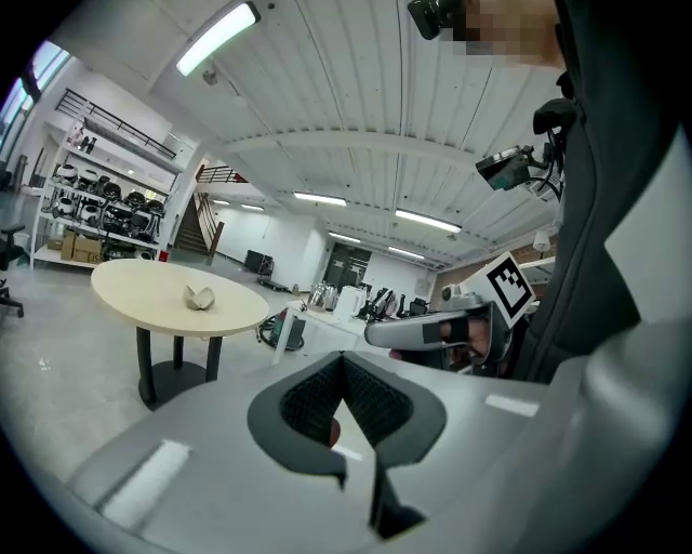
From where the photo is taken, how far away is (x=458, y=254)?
4.482m

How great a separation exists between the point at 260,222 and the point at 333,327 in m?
5.577

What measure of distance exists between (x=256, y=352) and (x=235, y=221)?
19.282 feet

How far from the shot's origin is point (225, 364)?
1162 mm

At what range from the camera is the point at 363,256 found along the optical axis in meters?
5.518

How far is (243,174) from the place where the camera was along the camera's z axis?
10.625 ft

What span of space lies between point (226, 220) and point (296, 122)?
5566mm

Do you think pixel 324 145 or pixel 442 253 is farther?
pixel 442 253

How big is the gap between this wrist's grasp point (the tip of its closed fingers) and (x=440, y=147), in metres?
2.322

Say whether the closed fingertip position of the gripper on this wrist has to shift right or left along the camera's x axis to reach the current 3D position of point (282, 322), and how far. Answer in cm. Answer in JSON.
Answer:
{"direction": "left", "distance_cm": 74.1}

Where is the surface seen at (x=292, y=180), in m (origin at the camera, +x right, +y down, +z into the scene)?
(-1.178, -2.224, 3.542)

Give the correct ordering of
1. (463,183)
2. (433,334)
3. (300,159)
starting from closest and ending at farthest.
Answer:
1. (433,334)
2. (463,183)
3. (300,159)

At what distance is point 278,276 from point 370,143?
4645 mm

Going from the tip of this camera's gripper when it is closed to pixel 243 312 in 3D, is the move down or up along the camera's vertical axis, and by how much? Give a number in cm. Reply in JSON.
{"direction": "down", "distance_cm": 14.5}

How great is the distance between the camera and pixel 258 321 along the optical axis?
70.4cm

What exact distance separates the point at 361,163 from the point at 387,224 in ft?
7.426

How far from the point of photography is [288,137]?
2004 mm

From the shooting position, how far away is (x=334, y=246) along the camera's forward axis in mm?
5737

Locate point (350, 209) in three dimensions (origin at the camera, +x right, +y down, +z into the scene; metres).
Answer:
(0.236, -1.571, 3.906)

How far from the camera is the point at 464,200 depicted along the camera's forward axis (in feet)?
7.231

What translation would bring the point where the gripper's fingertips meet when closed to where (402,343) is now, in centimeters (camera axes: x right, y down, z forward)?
(5.1, 1.6, 3.5)

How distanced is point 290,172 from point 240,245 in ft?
12.095

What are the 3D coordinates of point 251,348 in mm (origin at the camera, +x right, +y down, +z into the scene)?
(-993, 849, 1569)

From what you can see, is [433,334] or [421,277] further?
[421,277]

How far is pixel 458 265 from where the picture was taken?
4326 millimetres

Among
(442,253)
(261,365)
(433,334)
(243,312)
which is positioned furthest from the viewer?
(442,253)

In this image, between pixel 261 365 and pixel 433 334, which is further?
pixel 261 365
